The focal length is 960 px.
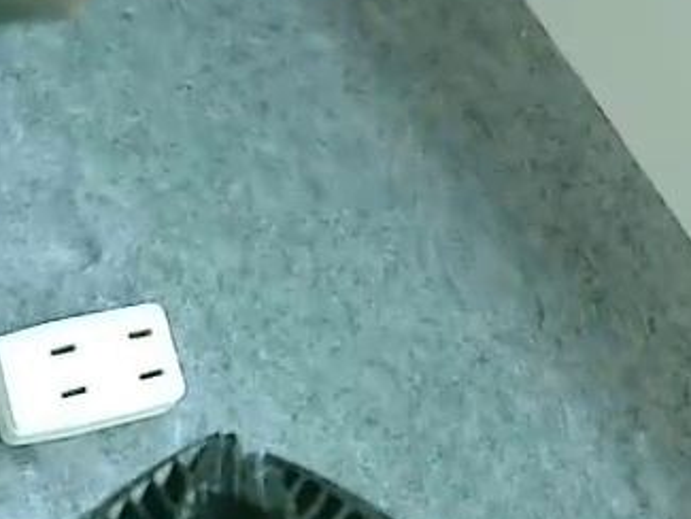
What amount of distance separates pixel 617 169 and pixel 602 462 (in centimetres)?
13.3

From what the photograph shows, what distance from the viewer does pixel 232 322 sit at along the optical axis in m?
0.306

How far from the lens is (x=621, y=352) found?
39.3 cm

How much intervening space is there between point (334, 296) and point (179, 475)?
21.6cm

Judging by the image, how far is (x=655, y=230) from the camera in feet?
1.399

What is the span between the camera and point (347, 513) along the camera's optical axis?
0.360ft

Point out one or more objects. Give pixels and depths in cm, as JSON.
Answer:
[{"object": "white outlet socket", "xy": [83, 373], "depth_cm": 25.6}]

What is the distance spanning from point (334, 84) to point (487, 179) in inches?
2.91

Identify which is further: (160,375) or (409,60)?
(409,60)

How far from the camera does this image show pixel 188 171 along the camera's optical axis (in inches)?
12.40

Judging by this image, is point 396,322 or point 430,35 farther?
point 430,35

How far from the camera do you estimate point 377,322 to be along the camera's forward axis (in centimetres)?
33.5

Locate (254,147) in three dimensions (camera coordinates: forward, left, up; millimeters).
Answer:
(331, 32, 39)

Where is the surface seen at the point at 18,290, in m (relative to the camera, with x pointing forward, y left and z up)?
(0.274, 0.094, -0.009)

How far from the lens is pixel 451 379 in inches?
13.54

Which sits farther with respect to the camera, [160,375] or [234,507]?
[160,375]

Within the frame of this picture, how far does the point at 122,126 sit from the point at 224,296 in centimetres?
6.4

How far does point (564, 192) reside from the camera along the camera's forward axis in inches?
15.90
